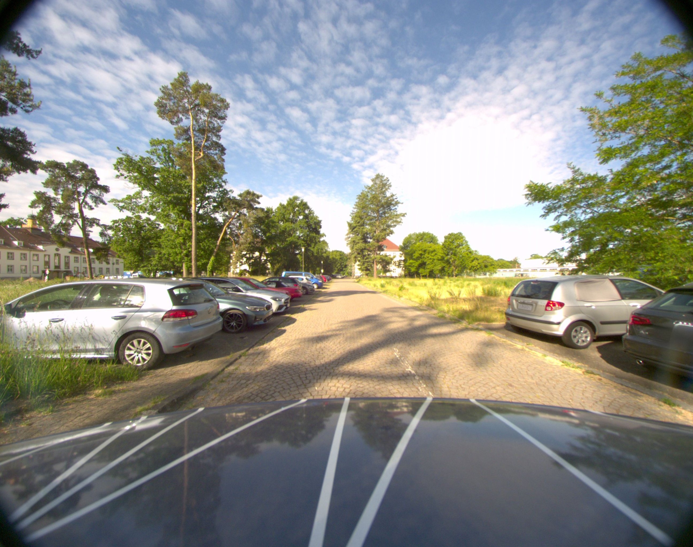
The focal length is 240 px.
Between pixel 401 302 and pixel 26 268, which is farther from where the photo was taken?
pixel 26 268

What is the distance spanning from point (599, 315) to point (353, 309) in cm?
812

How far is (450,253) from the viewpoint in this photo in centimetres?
5737

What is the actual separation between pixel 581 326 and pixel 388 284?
75.6 feet

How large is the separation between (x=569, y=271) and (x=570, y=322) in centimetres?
532

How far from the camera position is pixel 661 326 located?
3.21 metres

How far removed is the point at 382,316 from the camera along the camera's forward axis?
9576 millimetres

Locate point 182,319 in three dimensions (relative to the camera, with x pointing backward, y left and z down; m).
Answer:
(-4.10, 2.79, 0.72)

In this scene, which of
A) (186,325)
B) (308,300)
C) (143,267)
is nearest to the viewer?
(186,325)

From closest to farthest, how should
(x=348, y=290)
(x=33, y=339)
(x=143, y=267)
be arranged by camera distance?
1. (x=33, y=339)
2. (x=348, y=290)
3. (x=143, y=267)

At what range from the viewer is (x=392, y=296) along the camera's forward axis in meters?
18.2

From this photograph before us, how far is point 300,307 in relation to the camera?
1258 centimetres

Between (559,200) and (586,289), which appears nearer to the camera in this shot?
(586,289)

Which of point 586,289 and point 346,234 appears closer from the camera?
point 586,289

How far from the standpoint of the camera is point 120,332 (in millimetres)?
3786

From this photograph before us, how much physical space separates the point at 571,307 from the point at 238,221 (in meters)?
56.3

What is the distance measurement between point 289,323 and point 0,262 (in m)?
113

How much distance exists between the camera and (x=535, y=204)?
8.96 metres

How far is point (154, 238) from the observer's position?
63.6 m

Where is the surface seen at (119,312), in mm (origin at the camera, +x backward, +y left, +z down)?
(-4076, 3831, 614)

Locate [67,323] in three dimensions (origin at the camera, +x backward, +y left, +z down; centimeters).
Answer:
(-374, 431, 72)

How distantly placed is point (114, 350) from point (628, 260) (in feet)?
45.2

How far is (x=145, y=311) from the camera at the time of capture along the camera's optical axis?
13.0 ft
